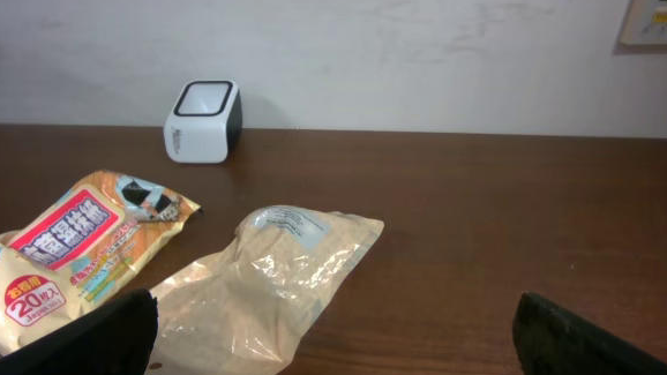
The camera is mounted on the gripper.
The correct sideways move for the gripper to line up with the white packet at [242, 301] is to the left.
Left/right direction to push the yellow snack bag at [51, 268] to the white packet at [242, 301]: right.
